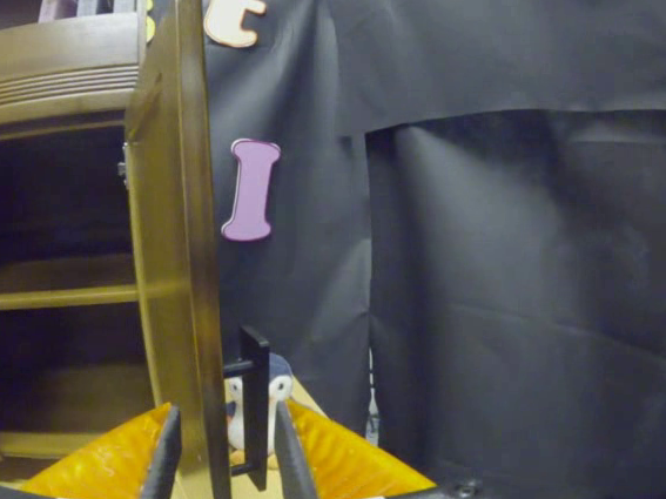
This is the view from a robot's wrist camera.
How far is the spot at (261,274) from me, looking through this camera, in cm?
63.8 centimeters

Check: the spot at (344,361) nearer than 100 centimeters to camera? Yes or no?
Yes

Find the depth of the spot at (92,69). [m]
0.168 meters

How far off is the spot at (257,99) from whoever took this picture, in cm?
66.6 centimeters

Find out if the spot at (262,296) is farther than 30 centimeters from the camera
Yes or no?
Yes

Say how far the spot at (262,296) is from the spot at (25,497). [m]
0.599 meters

